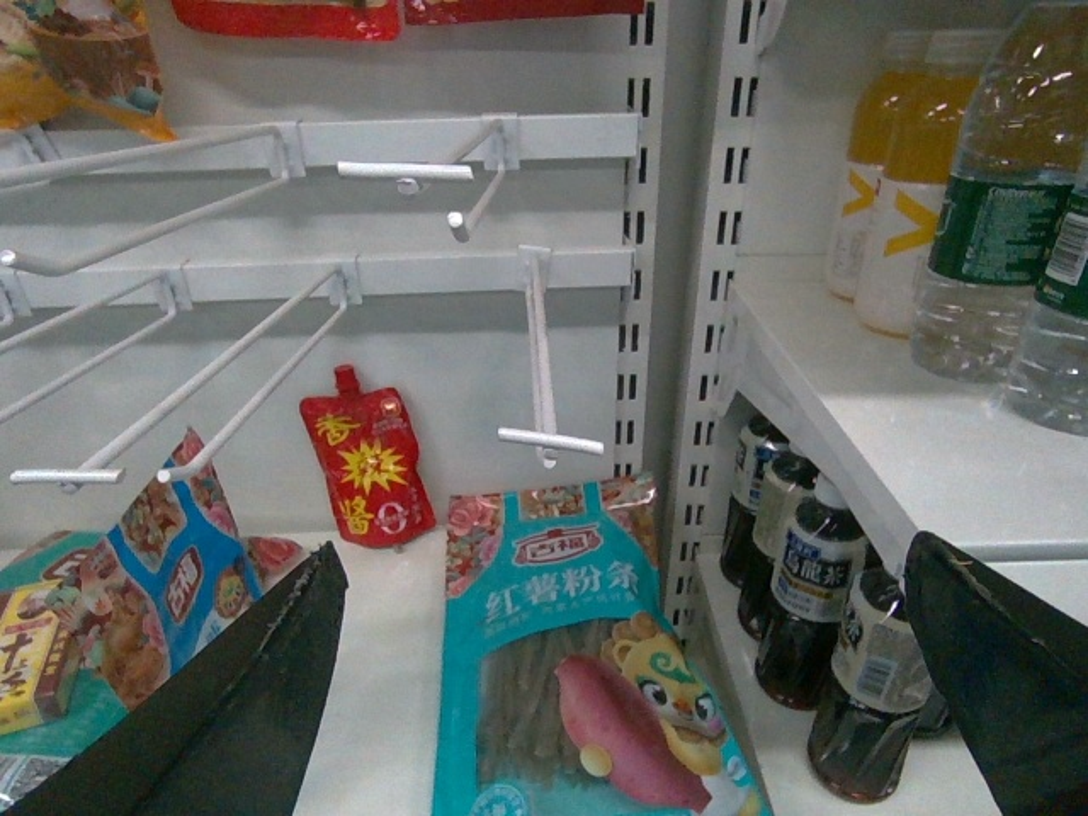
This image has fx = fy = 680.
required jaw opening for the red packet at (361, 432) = 8.7 cm
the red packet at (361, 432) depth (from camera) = 60.6 cm
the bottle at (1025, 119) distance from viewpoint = 33.4 cm
